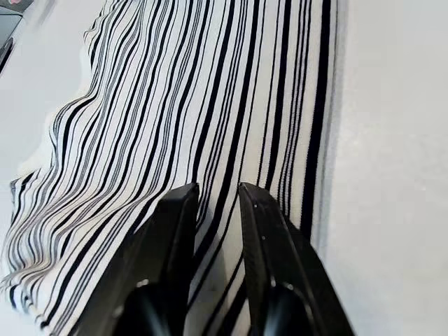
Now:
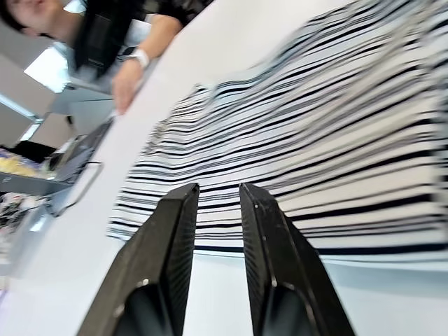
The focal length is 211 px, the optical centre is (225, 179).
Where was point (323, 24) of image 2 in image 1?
out of view
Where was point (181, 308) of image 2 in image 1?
on the gripper
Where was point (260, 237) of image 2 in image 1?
on the gripper
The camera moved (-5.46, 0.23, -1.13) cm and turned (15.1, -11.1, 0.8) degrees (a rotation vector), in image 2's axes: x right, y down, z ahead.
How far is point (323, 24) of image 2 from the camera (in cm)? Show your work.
Match in image 1: out of view, so can't triangulate
Estimated depth ≈ 23.3 cm
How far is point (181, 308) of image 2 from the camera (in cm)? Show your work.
Match in image 1: it moves with the camera, so can't triangulate
Estimated depth ≈ 6.9 cm
